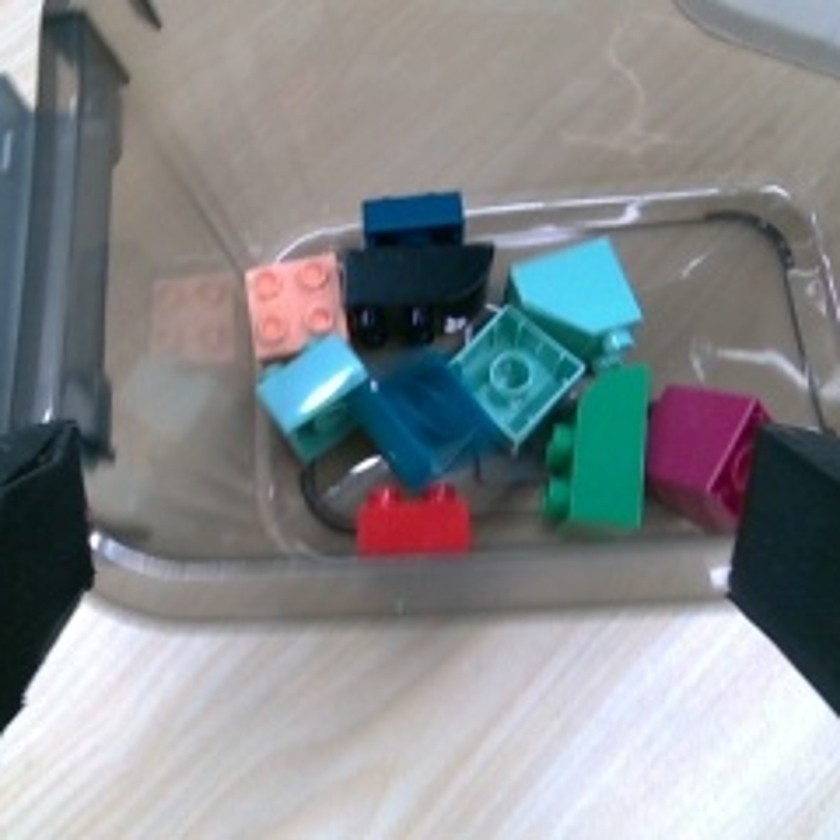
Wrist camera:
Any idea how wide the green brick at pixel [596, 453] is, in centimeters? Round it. 3
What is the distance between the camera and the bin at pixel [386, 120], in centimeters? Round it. 30
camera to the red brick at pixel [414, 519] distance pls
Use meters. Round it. 0.22
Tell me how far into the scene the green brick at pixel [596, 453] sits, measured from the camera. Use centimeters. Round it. 22
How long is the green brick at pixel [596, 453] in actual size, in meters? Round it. 0.05
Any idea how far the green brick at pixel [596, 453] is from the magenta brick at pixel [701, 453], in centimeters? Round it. 3
